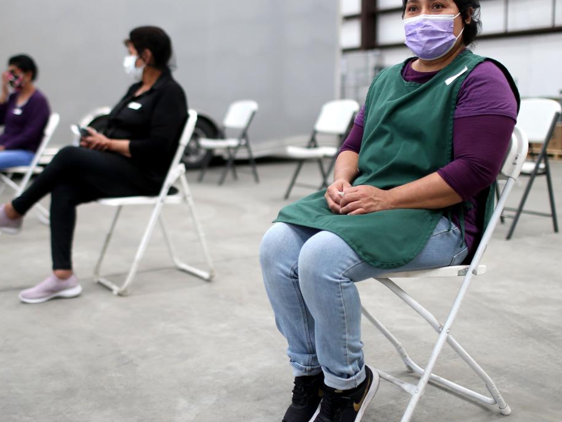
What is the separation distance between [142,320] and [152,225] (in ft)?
1.84

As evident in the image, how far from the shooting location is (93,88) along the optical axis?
6958 mm

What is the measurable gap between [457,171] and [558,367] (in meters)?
0.91

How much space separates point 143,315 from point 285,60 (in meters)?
6.19

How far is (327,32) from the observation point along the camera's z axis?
882cm

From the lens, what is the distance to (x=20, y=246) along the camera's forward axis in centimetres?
406

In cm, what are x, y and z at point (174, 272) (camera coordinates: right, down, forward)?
(-54, 31, 344)

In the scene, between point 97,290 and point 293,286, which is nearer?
point 293,286

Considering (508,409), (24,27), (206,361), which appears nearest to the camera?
(508,409)

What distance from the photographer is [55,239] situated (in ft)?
9.59

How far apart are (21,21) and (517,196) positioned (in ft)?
16.1

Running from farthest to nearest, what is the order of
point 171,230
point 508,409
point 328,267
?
point 171,230, point 508,409, point 328,267

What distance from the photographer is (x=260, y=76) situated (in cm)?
827

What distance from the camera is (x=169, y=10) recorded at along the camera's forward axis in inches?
289

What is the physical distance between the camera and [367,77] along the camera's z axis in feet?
47.7

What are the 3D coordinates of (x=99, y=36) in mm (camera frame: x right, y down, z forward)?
(-1865, -1790, 6907)

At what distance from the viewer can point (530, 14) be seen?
11.7m

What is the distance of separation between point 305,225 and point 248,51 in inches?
265

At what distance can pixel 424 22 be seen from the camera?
67.7 inches

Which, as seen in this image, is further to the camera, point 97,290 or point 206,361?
point 97,290

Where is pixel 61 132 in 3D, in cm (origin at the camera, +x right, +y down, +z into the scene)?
(-224, -80, 685)

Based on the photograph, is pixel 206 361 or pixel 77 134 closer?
pixel 206 361

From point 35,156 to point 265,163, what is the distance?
15.9 ft
